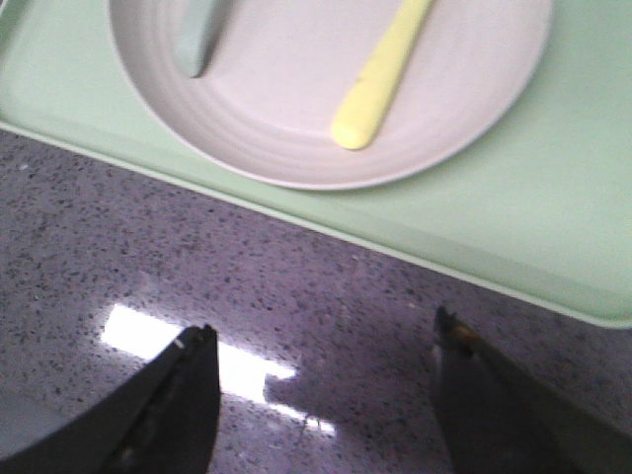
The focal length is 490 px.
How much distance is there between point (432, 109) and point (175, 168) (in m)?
0.14

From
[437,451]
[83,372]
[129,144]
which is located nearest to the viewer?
[437,451]

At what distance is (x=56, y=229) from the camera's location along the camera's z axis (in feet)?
0.87

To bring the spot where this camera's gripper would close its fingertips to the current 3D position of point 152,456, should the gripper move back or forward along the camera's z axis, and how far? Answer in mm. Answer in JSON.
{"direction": "back", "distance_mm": 39}

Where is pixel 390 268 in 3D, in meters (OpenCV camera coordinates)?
(0.039, 0.021, 0.244)

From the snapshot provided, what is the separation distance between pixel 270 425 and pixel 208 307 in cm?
6.4

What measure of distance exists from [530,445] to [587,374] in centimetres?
18.9

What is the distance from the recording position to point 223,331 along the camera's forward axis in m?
0.24

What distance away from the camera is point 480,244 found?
240mm

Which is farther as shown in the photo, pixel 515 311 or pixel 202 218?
pixel 202 218

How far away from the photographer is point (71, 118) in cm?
27.5

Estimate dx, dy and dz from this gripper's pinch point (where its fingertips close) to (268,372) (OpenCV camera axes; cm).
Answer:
(-2.5, 4.0, 12.2)

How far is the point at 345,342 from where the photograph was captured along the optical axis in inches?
9.39

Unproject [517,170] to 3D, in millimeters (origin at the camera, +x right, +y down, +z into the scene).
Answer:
(103, -28, 247)

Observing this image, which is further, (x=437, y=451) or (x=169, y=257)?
(x=169, y=257)

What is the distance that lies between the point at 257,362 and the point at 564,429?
18.6cm

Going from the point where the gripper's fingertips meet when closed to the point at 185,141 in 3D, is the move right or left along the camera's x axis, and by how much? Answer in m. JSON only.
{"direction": "left", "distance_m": 0.064}

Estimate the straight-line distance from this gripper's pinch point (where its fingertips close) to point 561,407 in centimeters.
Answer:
5.4

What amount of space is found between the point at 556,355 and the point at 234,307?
15.5cm

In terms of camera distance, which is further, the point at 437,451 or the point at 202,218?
the point at 202,218

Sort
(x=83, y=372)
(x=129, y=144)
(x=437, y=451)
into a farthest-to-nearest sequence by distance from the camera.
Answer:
(x=129, y=144) → (x=83, y=372) → (x=437, y=451)

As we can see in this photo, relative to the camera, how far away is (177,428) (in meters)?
0.09

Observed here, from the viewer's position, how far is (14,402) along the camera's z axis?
24.5cm

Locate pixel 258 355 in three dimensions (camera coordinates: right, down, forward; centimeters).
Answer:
(-2.7, 6.4, 24.1)

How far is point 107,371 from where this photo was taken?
24.5 centimetres

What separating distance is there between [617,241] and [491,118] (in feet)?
0.28

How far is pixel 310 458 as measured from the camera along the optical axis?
0.23m
